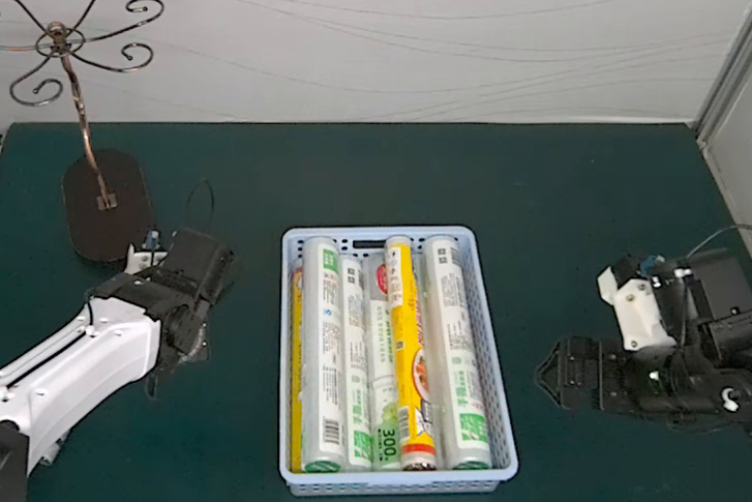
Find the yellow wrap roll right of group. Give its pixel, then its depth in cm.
(296, 274), 101.9 cm
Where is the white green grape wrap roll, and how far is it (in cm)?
(358, 277), 100.8 cm
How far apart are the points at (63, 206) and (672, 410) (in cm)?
84.6
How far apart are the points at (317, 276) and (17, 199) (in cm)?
49.5
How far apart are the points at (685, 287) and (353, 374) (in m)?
0.431
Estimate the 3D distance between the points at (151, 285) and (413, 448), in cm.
35.2
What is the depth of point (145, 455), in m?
0.886
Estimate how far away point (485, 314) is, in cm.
92.8
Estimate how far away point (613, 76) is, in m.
1.197
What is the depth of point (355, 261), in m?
1.029
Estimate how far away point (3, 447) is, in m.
0.446
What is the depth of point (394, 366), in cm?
90.4
